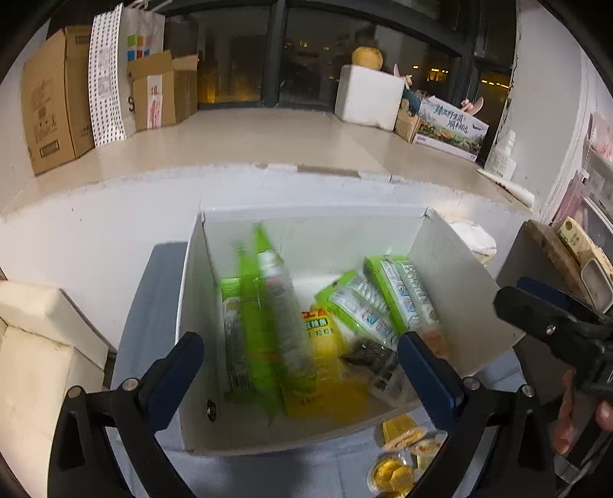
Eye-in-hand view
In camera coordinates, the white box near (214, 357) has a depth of 20.6 cm.
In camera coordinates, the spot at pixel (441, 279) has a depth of 26.7 cm.
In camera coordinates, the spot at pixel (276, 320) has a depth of 21.3 cm.
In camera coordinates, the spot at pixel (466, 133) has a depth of 51.8 cm.
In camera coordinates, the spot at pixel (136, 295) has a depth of 26.7 cm.
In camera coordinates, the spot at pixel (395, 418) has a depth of 17.8 cm.
